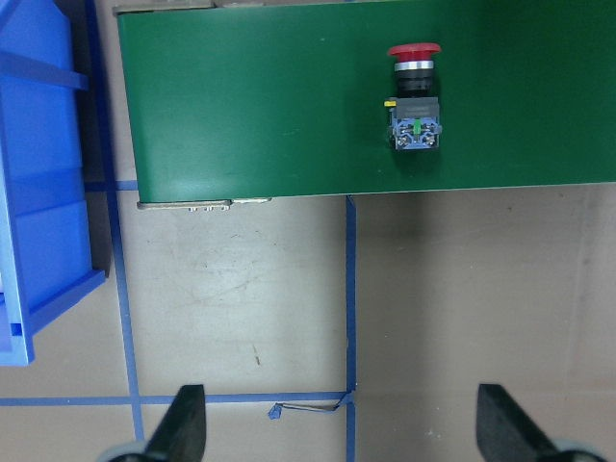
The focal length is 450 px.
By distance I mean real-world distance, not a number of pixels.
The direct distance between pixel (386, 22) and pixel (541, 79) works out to 0.134m.
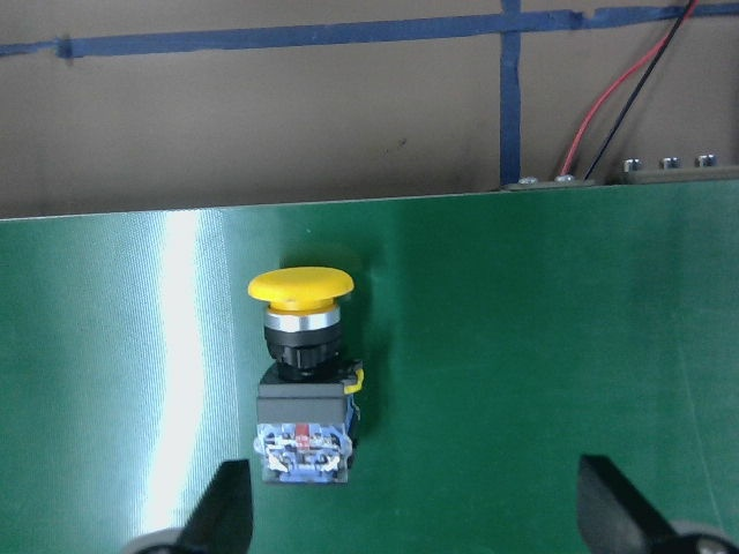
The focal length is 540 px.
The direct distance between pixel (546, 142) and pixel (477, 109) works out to 0.039m.
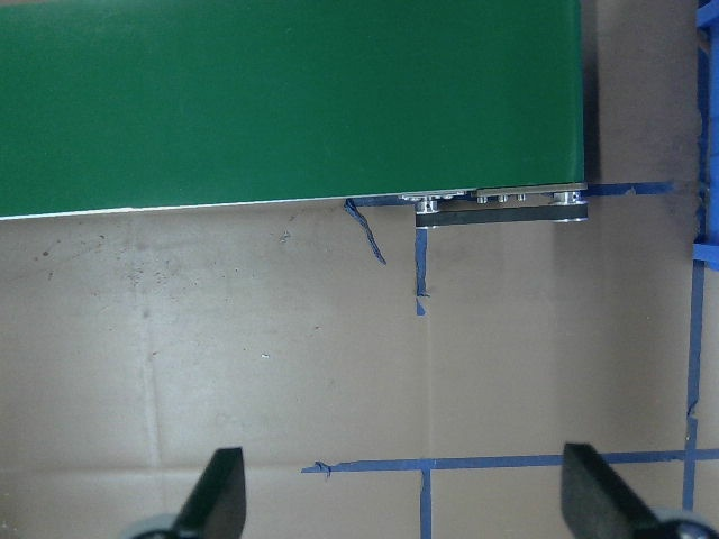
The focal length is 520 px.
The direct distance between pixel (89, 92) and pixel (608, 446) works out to 0.515m.
